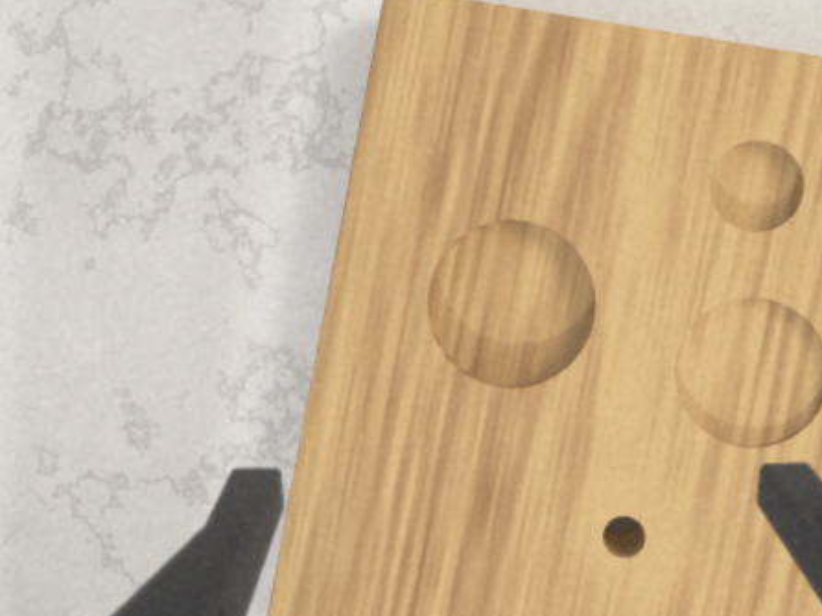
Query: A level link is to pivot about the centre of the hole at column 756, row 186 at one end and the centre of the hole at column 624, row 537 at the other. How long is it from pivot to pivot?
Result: 95mm
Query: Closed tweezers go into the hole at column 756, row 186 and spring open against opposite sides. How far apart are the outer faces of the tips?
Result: 23mm
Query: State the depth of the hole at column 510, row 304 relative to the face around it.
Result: 8mm
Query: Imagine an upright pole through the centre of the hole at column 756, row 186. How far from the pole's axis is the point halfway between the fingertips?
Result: 76mm
